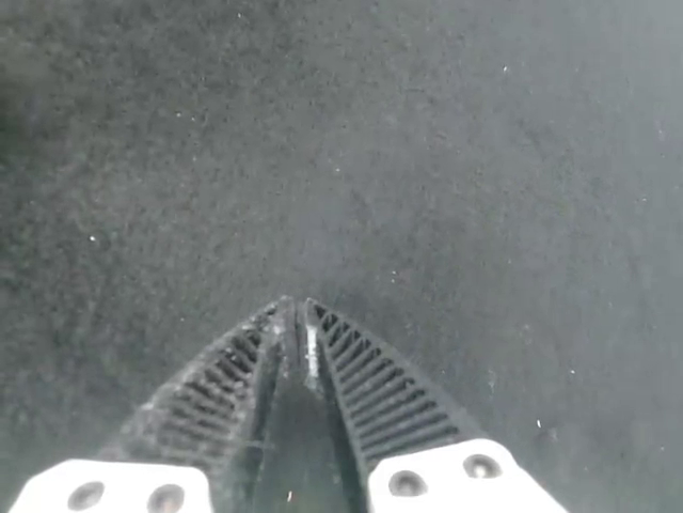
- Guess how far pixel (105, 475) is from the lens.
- The camera is 7.2 centimeters from pixel (105, 475).
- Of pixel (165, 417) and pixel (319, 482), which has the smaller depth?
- Pixel (165, 417) is in front.
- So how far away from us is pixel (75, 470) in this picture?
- I'd say 7.3 centimeters.
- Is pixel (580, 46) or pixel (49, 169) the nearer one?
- Pixel (49, 169), by the look of it.
